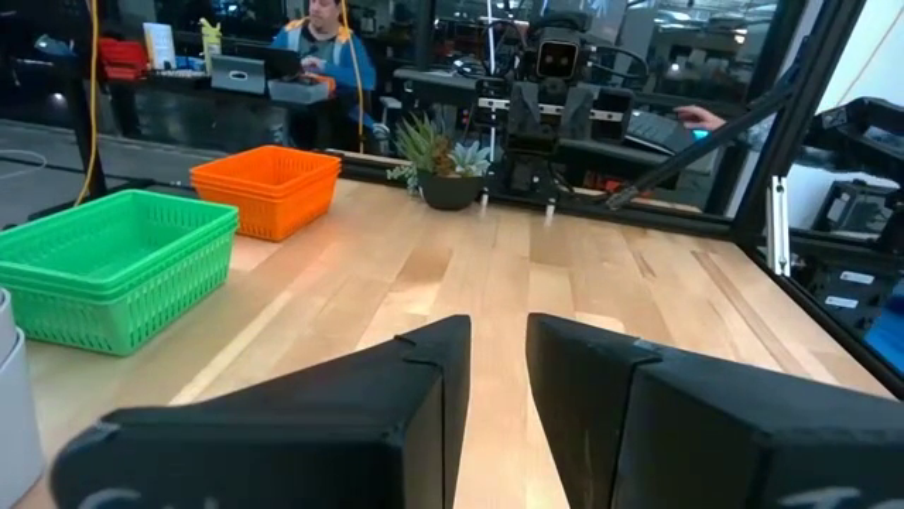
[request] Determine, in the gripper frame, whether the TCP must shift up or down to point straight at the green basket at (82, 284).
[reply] down
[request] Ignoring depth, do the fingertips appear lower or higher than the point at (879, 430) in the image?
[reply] higher
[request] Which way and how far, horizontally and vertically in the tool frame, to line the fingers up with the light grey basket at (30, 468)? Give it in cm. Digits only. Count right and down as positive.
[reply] -23.4, 12.9
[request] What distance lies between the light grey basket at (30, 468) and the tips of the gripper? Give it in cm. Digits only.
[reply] 28.1
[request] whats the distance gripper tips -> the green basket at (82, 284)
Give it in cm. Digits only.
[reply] 32.0
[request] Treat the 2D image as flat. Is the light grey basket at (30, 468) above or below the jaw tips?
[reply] below
